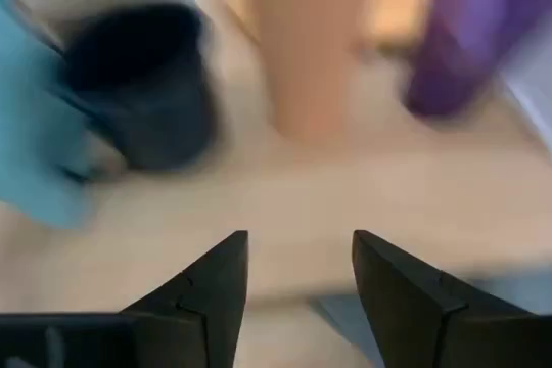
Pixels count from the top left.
**Question:** Is the teal cloth located at <16, 128> positioned to the left or right of the gripper in this frame?
**Answer:** left

**Question:** Work out whether, in its camera frame, the gripper shifts up or down to point straight at the teal cloth located at <16, 128>.
**Answer:** up

